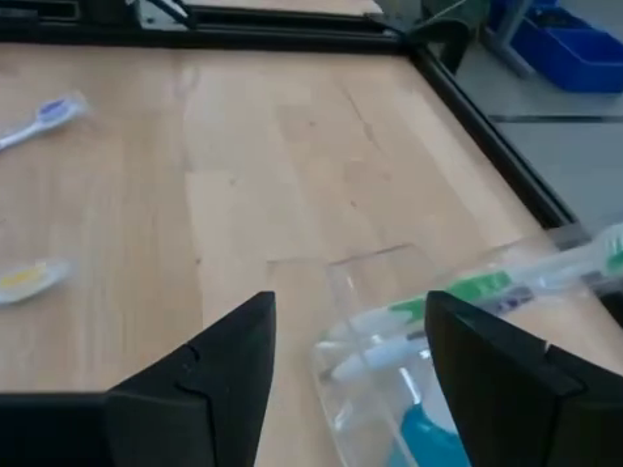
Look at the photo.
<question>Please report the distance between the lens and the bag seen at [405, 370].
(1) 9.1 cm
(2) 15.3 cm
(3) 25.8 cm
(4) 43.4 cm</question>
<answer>(3) 25.8 cm</answer>
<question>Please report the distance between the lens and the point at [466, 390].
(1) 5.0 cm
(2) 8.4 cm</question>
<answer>(2) 8.4 cm</answer>
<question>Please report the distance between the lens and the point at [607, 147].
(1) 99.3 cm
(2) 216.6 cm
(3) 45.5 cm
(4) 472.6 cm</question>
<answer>(2) 216.6 cm</answer>
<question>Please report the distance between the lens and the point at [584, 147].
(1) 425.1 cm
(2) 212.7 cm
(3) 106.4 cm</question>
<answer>(2) 212.7 cm</answer>
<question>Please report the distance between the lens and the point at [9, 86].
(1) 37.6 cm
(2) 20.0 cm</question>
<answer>(1) 37.6 cm</answer>
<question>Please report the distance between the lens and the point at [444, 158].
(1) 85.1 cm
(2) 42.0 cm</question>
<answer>(2) 42.0 cm</answer>
